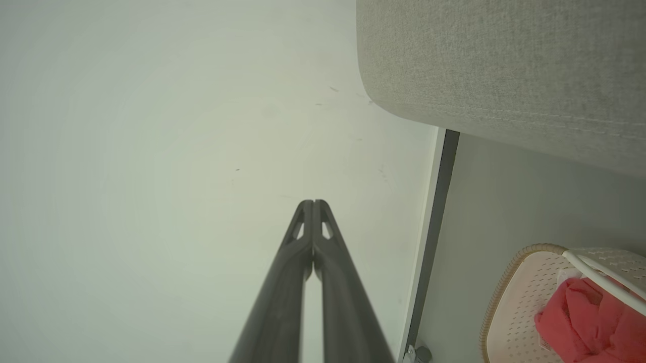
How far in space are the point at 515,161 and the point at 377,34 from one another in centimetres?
40.3

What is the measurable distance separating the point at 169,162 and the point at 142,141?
2.79 inches

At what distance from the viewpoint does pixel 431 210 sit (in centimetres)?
72.1

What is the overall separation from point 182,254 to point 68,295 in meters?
0.395

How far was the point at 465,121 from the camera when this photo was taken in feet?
0.733

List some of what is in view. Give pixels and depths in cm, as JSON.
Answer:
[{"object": "plain white wall", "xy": [152, 101], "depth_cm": 53.2}]

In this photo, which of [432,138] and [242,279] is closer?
[432,138]

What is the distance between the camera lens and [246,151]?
60.7 cm

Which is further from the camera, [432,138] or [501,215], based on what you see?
[432,138]

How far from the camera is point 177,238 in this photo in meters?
0.684

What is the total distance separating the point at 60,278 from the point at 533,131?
108.7 cm

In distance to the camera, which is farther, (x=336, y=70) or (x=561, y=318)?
(x=336, y=70)

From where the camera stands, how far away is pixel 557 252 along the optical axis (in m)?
0.308

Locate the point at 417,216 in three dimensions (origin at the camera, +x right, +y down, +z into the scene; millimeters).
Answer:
(276, 51, 740)

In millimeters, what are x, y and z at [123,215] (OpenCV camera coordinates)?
(-521, 42, 631)

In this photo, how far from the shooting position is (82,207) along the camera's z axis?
60.8 cm

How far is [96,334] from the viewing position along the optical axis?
801mm

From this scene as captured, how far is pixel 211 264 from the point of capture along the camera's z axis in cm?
73.5
